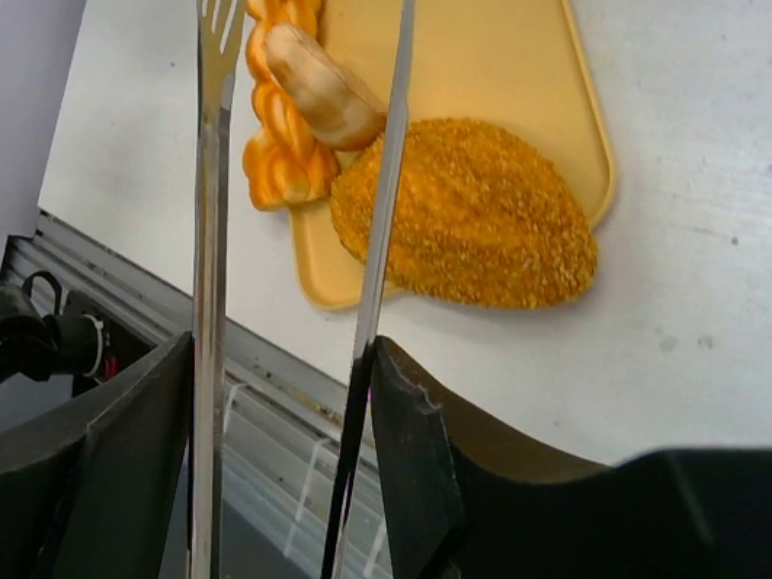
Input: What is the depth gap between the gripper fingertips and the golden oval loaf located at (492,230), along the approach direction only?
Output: roughly 11.2 centimetres
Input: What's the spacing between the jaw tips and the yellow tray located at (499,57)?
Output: roughly 27.6 centimetres
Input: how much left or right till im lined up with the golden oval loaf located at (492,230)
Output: 9.5 centimetres to the right
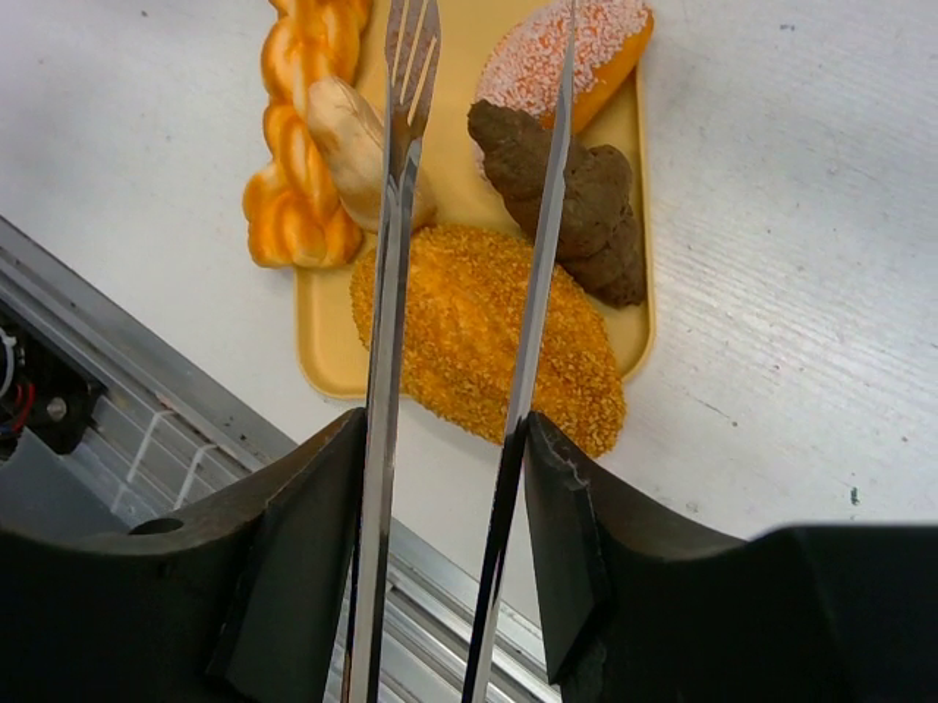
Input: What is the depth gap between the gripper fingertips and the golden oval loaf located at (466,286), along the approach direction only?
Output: roughly 11.7 centimetres
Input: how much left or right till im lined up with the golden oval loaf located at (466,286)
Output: 0.4 centimetres to the right
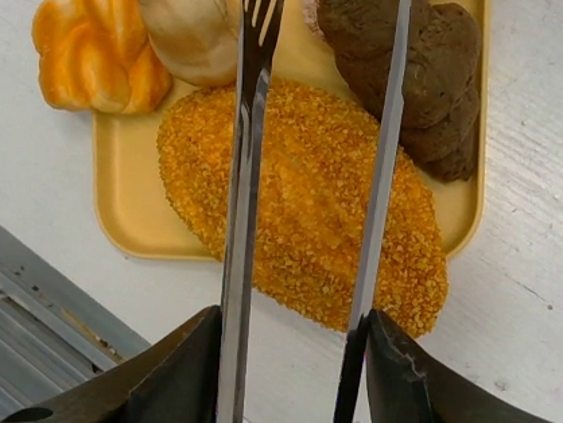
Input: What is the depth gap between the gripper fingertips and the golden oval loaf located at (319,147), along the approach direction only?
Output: roughly 9.7 centimetres
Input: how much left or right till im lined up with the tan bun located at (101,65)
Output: 11.1 centimetres to the left
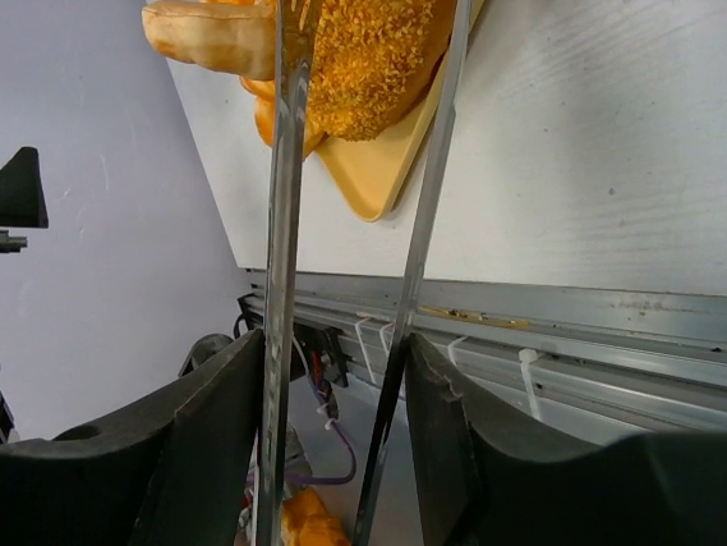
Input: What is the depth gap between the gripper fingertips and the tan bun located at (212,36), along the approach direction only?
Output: roughly 19.3 centimetres
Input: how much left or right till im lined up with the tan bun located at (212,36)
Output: 7.3 centimetres to the left
